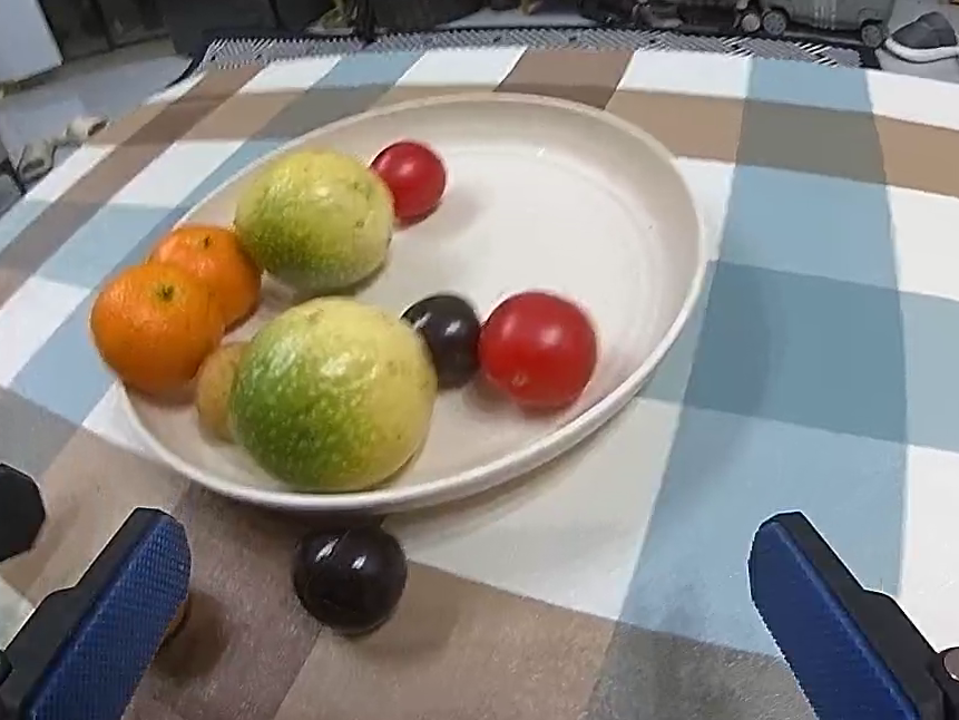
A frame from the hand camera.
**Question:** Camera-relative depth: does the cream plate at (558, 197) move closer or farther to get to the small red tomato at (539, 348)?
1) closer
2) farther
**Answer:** 1

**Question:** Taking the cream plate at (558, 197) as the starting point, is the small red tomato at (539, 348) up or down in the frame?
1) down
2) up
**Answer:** 1

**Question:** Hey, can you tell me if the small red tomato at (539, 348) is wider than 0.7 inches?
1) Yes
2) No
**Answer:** 1

